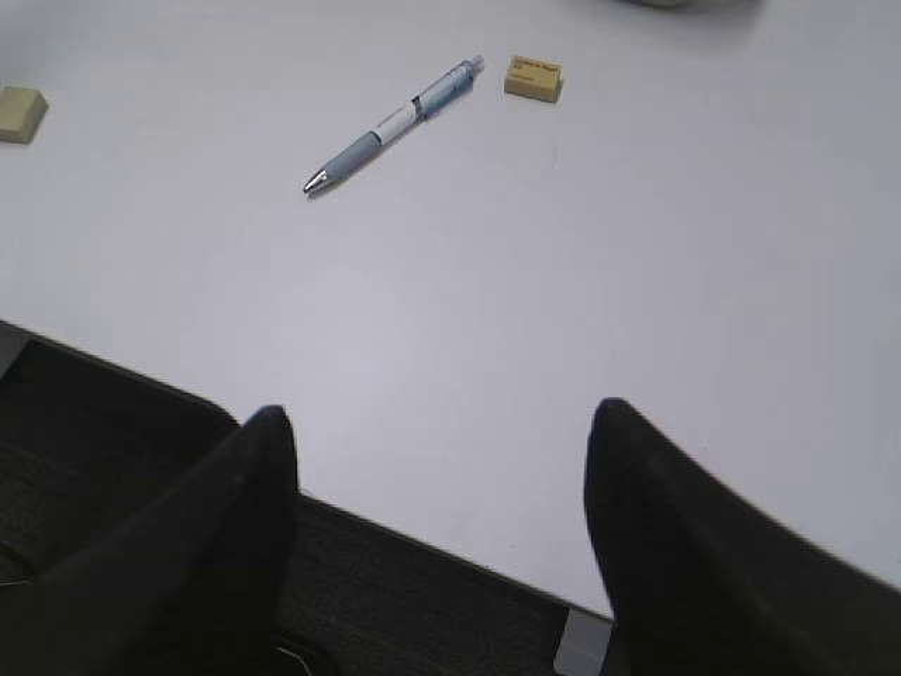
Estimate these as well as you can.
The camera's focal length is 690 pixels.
If the camera pans left, does the eraser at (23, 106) leave the frame earlier or later than whatever is at the centre right now?
Answer:
later
Would you need to subtract from the eraser's x-coordinate to reach the centre's x?
Answer:
no
